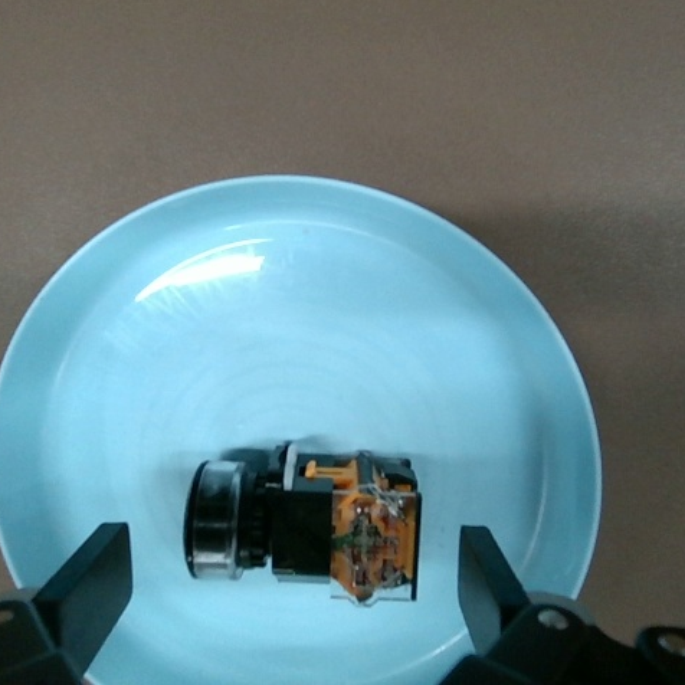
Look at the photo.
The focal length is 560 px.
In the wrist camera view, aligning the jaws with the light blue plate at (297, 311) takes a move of 0.001 m right and 0.072 m up.
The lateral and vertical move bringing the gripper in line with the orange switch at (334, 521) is 0.012 m right and 0.014 m up.
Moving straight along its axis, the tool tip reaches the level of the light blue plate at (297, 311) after 0.010 m.
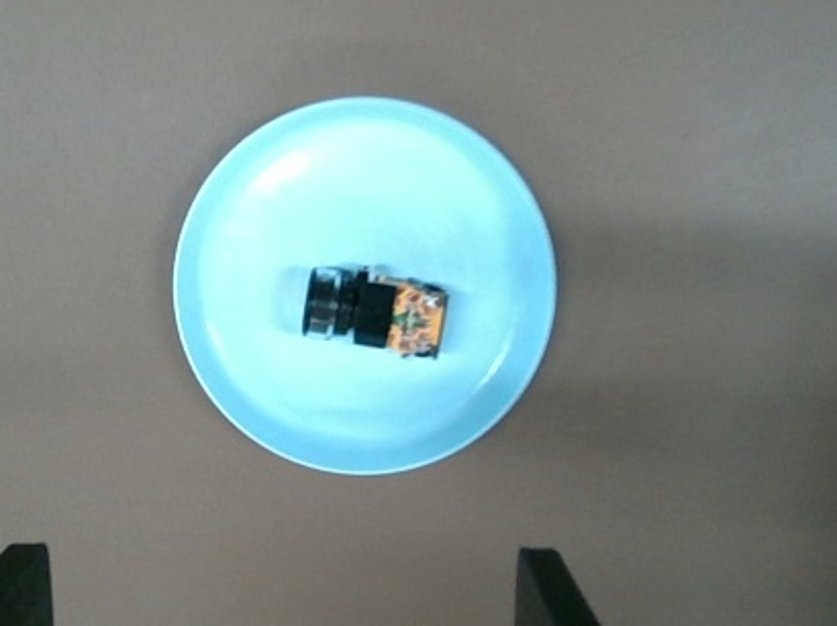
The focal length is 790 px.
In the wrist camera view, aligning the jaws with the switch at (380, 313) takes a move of 0.032 m right and 0.034 m up.
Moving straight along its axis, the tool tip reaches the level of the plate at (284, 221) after 0.236 m.
